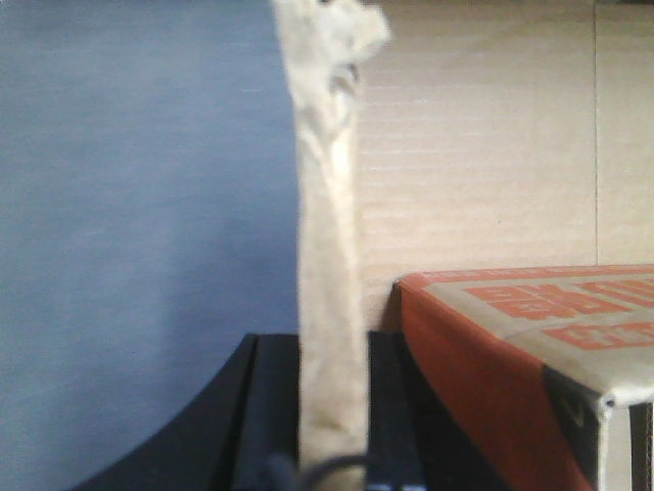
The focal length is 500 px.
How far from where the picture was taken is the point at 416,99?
0.255 meters

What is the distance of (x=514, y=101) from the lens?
26.1 centimetres

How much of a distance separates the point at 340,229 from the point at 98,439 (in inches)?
16.48

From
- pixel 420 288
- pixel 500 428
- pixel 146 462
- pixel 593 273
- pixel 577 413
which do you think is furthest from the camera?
pixel 593 273

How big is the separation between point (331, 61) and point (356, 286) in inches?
1.35

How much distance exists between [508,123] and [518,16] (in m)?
0.054

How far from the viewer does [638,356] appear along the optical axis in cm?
11.7

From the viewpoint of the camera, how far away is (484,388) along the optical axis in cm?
14.0

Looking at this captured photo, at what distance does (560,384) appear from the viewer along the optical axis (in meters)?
0.112

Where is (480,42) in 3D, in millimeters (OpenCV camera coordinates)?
(84, -92, 257)

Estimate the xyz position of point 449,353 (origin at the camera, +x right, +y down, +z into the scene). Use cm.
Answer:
(4.2, 4.1, 15.9)

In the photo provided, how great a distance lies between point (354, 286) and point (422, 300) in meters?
0.103

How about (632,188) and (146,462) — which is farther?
(632,188)

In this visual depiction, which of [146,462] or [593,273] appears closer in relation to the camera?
[146,462]

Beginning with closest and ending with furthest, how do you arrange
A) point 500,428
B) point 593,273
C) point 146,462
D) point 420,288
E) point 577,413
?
point 146,462 < point 577,413 < point 500,428 < point 420,288 < point 593,273

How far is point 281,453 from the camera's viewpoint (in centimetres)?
7.6

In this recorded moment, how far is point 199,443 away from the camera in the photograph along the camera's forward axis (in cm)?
7.2

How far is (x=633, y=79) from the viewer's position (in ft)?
0.899

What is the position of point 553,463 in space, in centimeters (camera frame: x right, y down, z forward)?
(5.5, 5.6, 11.8)

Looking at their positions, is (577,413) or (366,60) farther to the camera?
(366,60)

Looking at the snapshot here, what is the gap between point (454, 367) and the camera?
0.157 m

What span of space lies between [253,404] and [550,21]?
0.845ft

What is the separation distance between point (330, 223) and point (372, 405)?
0.031 metres
